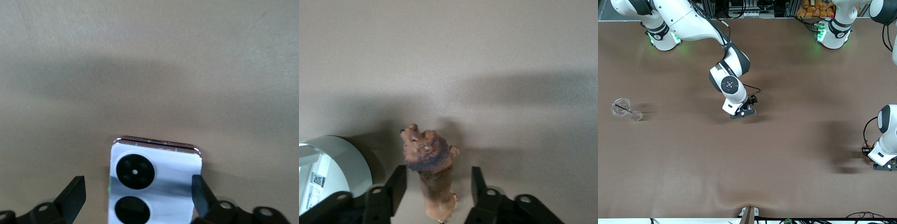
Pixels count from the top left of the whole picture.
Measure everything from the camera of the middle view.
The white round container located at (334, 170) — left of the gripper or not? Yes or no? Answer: Yes.
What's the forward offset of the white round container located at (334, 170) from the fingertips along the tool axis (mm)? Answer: 32 mm.
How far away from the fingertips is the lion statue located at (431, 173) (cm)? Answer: 2.7 cm.
